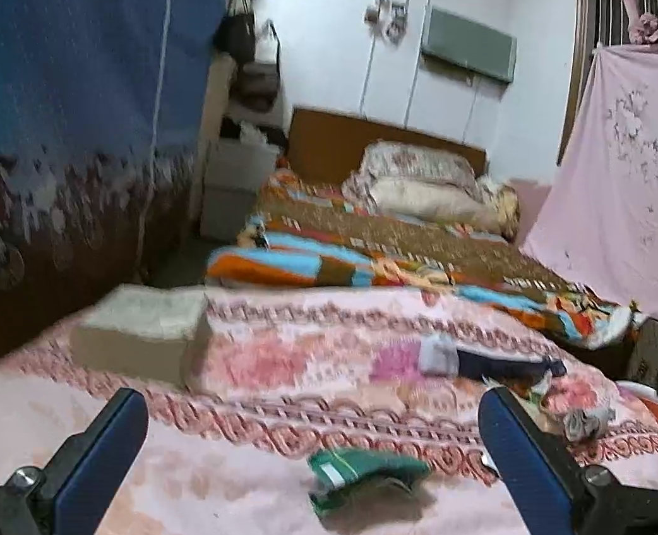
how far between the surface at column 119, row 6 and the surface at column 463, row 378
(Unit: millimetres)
It's about 1070 millimetres.
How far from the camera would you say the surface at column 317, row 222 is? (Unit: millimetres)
It's about 1463 millimetres away.
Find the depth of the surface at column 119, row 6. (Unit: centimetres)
It's roughly 71.0 centimetres from the lens.
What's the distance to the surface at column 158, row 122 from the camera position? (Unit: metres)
Roughly 1.164 metres.
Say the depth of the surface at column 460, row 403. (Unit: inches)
Close to 10.9 inches.
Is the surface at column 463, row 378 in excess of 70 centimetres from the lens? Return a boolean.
False
